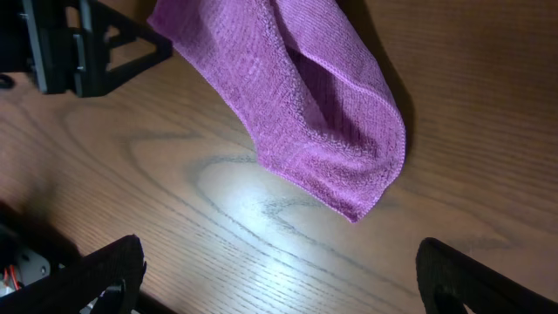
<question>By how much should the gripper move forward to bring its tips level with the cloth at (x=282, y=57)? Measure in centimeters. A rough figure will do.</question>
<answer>Looks like 14 centimeters.</answer>
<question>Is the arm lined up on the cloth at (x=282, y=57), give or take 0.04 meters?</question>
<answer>No</answer>
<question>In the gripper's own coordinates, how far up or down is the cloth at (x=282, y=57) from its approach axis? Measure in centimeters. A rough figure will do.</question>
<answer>Move 5 centimeters up.</answer>
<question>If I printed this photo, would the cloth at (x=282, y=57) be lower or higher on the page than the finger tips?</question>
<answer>In the photo, the cloth at (x=282, y=57) appears higher than the finger tips.</answer>
